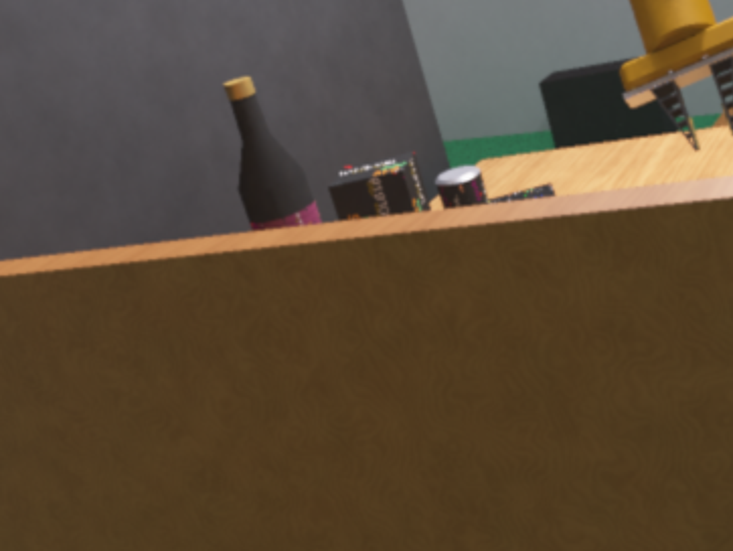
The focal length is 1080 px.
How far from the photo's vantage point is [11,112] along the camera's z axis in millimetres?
1122

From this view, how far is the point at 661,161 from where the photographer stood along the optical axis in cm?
148.9

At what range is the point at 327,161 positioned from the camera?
5.086 feet

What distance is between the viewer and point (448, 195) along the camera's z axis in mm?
1208

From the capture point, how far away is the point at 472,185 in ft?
3.944

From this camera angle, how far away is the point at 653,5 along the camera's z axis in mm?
940

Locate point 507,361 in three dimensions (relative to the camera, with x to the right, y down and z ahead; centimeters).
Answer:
(5.1, 3.1, 38.3)

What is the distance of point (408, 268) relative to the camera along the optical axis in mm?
387

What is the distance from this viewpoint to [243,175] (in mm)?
1198

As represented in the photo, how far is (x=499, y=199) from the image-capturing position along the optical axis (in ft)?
4.941
